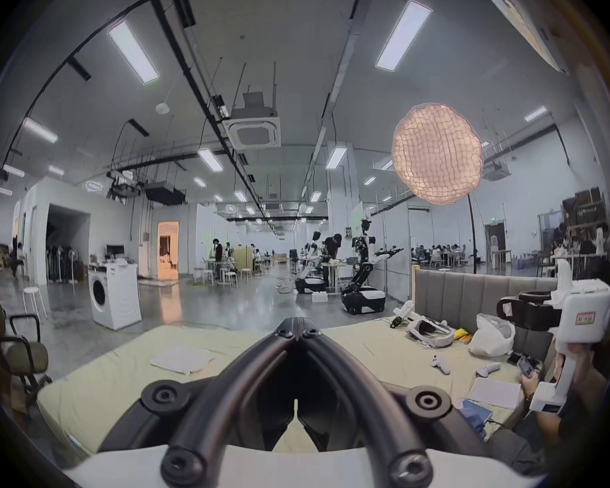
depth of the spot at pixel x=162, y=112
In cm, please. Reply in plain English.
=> Roughly 201 cm.
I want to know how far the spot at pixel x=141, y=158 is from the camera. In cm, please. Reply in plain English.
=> It's 543 cm away.
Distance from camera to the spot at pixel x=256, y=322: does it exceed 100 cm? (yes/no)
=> yes
